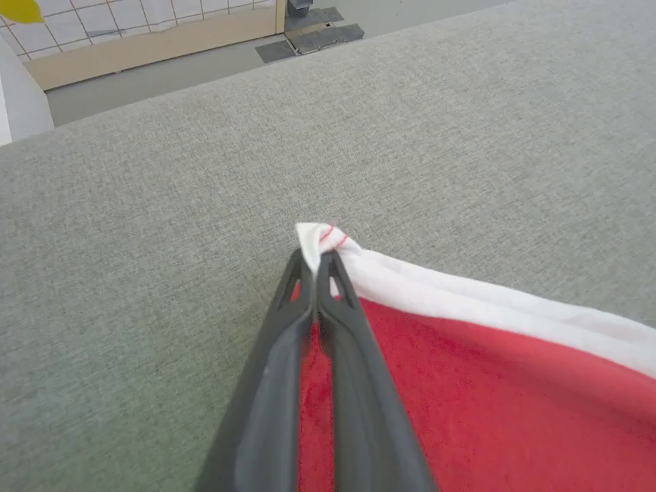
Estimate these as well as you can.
Q1. Of the point at 541,125 and the point at 599,408, which lies nearer to the camera?
A1. point at 599,408

Q2. Not the pixel distance, the real one: how far is the point at 618,309 from the point at 603,244 in mm? Number only.
A2. 32

Q3. is the point at 603,244 further away than 67 millimetres from cam
A3. Yep.

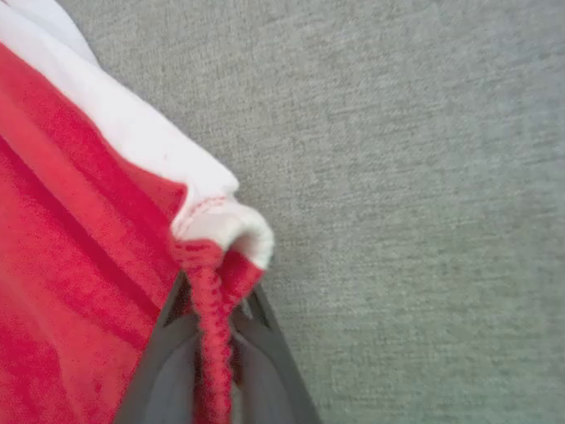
Q4. Not the pixel distance, the real one: how far is the point at 275,178 from the point at 25,284 in mm? Number only.
A4. 89

Q5. is the point at 182,361 further away than 40 millimetres from cam
A5. Yep.

